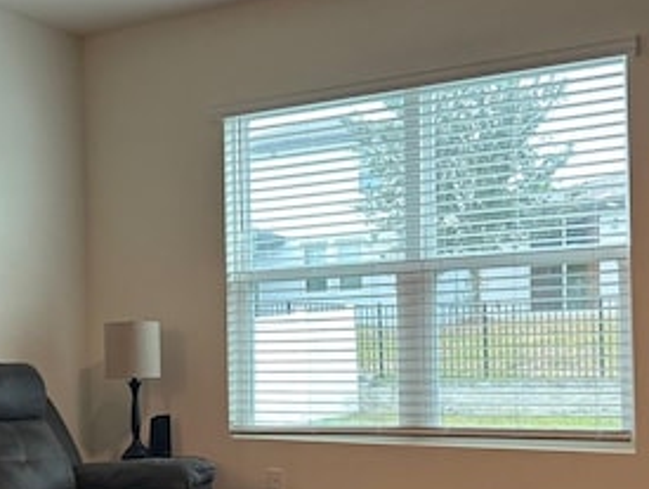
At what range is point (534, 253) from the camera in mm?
4491

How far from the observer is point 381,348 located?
15.8 feet

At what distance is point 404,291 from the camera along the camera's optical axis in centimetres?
477

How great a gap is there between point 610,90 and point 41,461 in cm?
275

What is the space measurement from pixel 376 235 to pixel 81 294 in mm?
1643

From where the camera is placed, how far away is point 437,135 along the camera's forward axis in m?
4.75

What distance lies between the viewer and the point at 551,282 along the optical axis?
175 inches

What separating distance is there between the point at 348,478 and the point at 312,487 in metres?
0.19

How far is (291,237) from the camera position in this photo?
508cm

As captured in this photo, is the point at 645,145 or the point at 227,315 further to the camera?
the point at 227,315

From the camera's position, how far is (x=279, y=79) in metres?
5.11

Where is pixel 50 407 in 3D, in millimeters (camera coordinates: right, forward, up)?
(-1258, 4853, -744)

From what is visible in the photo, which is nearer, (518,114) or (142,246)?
(518,114)

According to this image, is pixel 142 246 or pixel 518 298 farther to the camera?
pixel 142 246

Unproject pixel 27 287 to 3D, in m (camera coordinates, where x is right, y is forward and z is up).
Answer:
(-1.45, 5.19, -0.20)

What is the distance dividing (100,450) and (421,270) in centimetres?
195

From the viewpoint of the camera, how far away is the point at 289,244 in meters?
5.08

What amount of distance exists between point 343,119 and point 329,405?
4.24 ft

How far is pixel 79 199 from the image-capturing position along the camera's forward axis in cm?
556

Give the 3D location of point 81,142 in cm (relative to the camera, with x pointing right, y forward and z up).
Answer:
(-126, 561, 52)

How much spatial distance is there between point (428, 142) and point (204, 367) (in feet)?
4.93
